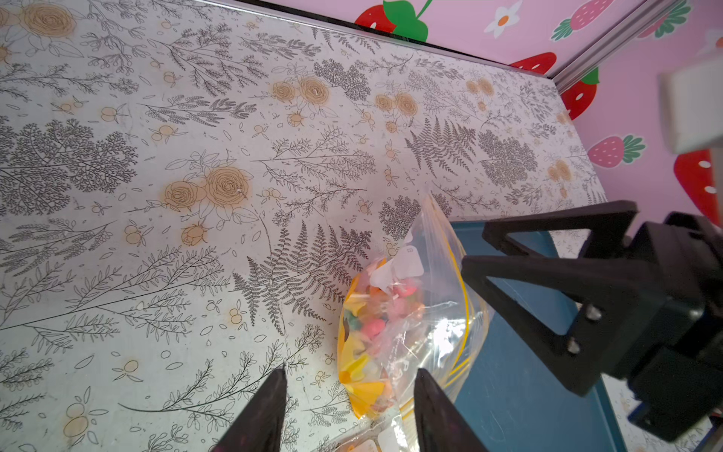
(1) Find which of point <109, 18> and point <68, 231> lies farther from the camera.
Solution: point <109, 18>
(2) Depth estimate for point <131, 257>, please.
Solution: 0.213 m
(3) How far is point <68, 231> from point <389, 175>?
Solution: 0.316 m
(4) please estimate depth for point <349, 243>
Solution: 0.286 m
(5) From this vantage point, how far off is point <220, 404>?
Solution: 0.205 m
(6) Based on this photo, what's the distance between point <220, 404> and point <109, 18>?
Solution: 0.378 m
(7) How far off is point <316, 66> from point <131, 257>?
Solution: 0.303 m
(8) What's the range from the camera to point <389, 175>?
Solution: 0.335 m
